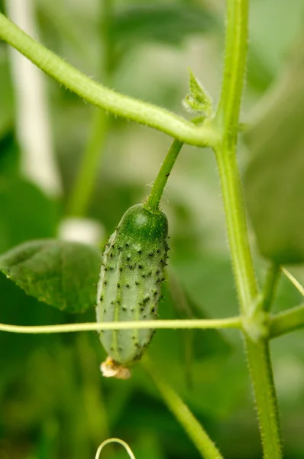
### How far is the green cucumber near <131, 281> from me, looking through this camera in cm? Just the number.
38.4

### Compare the cucumber stem near <166, 171> with the green cucumber near <131, 281> and say which is bigger.
green cucumber

### What's the minimum gripper opening that fits around the green cucumber near <131, 281> in cm? Just the number.
2.4

